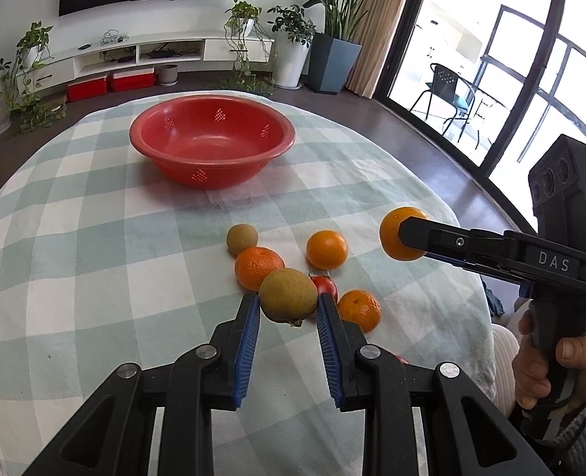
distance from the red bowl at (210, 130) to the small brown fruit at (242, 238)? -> 21.8 cm
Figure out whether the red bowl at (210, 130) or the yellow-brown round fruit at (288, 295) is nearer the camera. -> The yellow-brown round fruit
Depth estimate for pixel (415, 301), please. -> 24.5 cm
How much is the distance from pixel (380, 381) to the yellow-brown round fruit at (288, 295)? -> 5.9 cm
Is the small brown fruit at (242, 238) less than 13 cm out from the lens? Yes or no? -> No
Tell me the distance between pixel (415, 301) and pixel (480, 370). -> 10.9 cm
